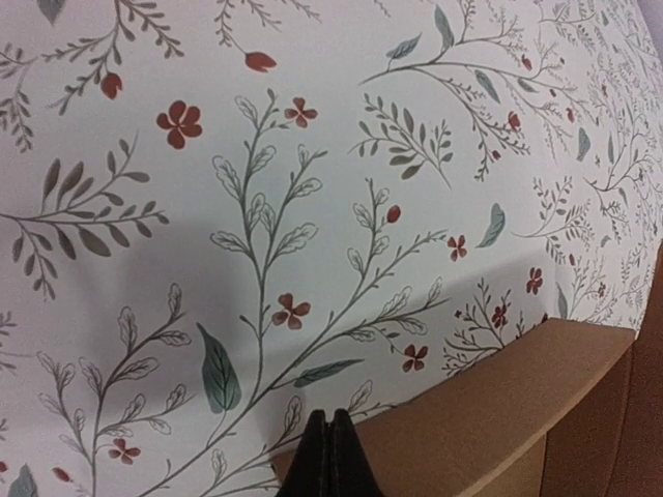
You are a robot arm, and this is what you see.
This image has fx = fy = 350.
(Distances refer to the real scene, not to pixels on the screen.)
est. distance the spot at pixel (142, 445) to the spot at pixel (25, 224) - 9.1 cm
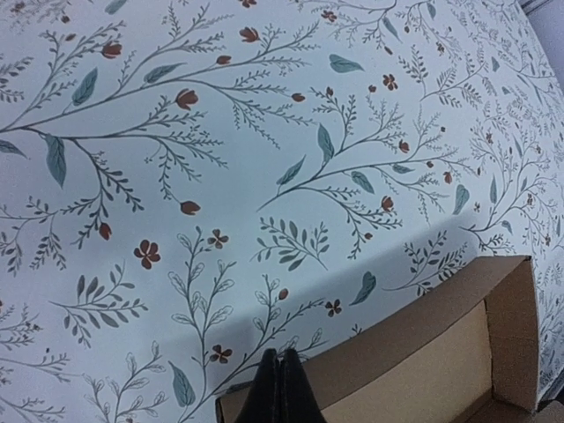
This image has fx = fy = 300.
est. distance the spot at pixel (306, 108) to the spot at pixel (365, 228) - 9.8 cm
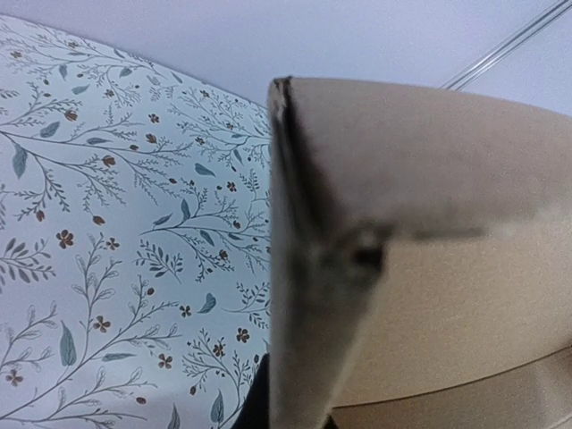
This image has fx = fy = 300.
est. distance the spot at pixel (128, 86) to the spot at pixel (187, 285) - 28.4 cm
